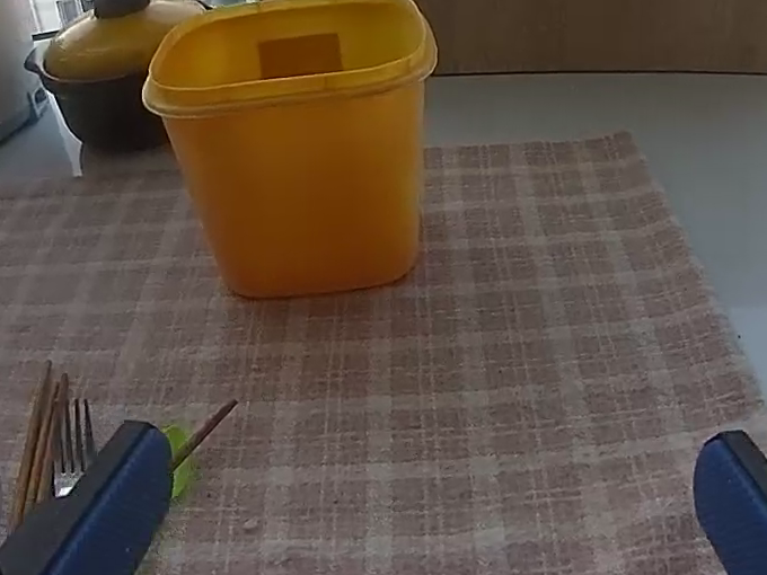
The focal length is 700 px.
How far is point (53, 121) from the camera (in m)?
0.588
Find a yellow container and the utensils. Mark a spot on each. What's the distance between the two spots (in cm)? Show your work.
Yellow container: pixel (309, 171), depth: about 33.4 cm
Utensils: pixel (50, 442), depth: about 31.1 cm
Difference across the image: about 19.6 cm
Depth difference = 33.4 - 31.1 = 2.3 cm
Distance = sqrt(difference across the image^2 + depth difference^2) = sqrt(19.6^2 + 2.3^2) = 19.7 cm
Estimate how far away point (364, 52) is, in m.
0.404
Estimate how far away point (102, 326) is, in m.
0.382
